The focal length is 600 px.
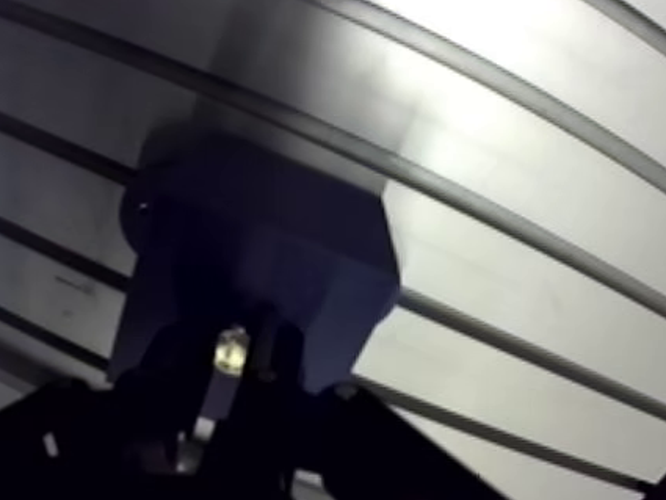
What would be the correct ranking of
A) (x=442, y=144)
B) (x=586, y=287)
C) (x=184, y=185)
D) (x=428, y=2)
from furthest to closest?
(x=586, y=287) > (x=442, y=144) > (x=428, y=2) > (x=184, y=185)

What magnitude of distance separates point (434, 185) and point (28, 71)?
0.590ft

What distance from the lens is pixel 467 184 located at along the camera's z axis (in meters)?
0.236

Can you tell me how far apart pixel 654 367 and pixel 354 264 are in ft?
0.615

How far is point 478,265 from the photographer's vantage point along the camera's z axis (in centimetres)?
25.0

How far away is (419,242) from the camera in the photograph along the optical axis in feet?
0.811

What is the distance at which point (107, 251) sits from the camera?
10.13 inches

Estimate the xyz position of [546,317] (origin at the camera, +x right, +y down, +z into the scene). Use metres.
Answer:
(0.096, 0.030, 0.257)

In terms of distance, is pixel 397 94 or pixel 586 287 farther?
pixel 586 287

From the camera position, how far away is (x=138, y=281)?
6.92 inches

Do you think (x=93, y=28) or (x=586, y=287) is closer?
(x=93, y=28)

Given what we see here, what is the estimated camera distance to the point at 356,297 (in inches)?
6.93

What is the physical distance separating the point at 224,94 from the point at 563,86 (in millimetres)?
134

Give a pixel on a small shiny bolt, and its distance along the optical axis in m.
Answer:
[231,348], 0.174 m

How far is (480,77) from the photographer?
22.5 centimetres

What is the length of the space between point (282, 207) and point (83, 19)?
0.400 ft

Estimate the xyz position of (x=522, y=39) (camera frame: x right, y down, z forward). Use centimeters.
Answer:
(7.2, -8.1, 21.1)

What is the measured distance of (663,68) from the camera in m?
0.209
